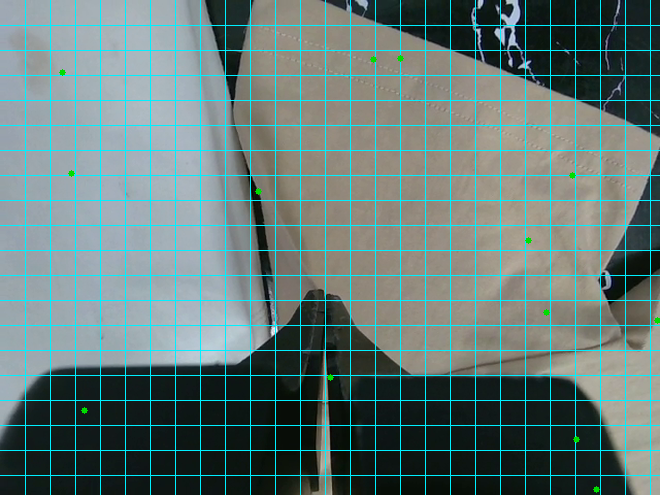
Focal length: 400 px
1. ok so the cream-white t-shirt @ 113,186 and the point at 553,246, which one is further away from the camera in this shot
The point at 553,246.
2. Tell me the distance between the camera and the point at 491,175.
17.6 cm.
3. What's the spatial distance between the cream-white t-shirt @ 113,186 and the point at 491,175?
15.1 cm.
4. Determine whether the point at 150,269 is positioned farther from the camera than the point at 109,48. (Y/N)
Y.
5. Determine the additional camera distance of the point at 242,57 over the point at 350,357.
6.4 cm.
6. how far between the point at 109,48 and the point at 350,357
12.3 cm.
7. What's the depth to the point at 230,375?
3.4 cm.
